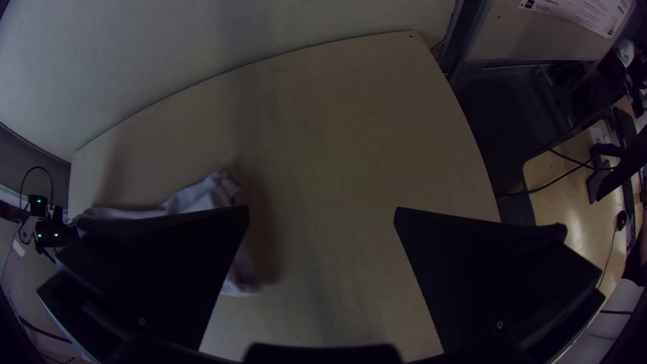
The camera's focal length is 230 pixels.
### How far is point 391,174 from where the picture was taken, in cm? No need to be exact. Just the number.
34

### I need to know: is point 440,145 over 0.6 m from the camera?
No.

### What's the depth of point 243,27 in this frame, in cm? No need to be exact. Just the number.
38

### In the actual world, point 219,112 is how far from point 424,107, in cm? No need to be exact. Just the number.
38

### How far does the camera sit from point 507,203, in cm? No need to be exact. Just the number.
44

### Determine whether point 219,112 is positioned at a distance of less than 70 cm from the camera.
Yes.

